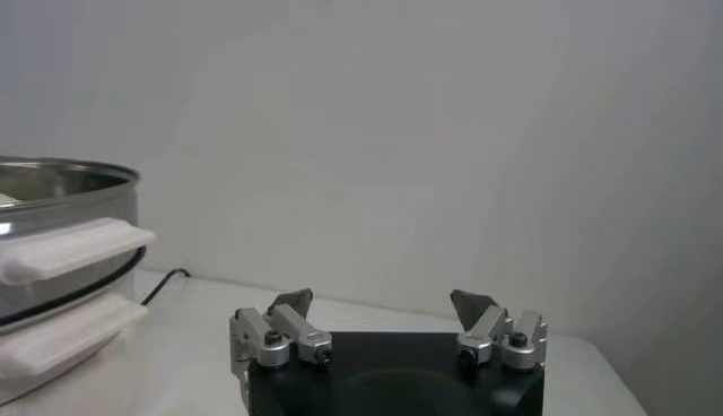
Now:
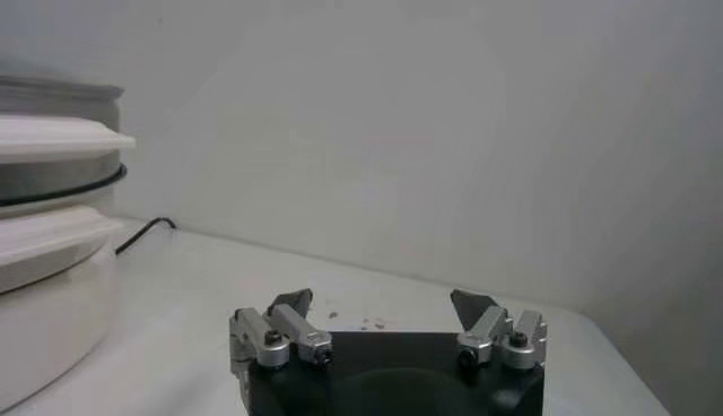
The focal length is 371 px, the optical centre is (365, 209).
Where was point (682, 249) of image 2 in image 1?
[678, 272]
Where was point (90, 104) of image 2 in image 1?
[114, 202]
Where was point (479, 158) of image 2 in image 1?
[473, 197]
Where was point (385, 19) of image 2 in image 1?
[375, 73]
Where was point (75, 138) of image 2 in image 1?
[104, 245]
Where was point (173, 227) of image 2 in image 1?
[188, 276]
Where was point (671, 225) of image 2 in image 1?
[664, 250]
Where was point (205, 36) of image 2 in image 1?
[208, 97]
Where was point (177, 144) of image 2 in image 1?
[188, 197]
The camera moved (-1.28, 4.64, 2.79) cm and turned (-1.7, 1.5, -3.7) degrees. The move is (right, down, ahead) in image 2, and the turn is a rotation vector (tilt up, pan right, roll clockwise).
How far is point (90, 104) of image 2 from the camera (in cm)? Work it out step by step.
Match in image 1: (114, 202)
Lens distortion: small
Without the rotation = (114, 202) rotated by (1.7, -1.5, 3.7) degrees = (101, 174)
Shift in y = 174 - 104 = 70 px
Pixels from centre = 174 - 209 = -35 px
Depth = (focal length * move down - pixels from centre * move ahead) / shift = (371 * 4.64 - (-35) * 2.79) / 70 = (1721.44 - (-97.65)) / 70 = 1819.09 / 70 = 26.0 cm
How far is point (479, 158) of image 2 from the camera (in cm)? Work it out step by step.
Match in image 1: (473, 197)
Lens distortion: small
Without the rotation = (473, 197) rotated by (1.7, -1.5, 3.7) degrees = (464, 193)
Shift in y = 193 - 158 = 35 px
Pixels from centre = 193 - 209 = -16 px
Depth = (focal length * move down - pixels from centre * move ahead) / shift = (371 * 4.64 - (-16) * 2.79) / 35 = (1721.44 - (-44.64)) / 35 = 1766.08 / 35 = 50.5 cm
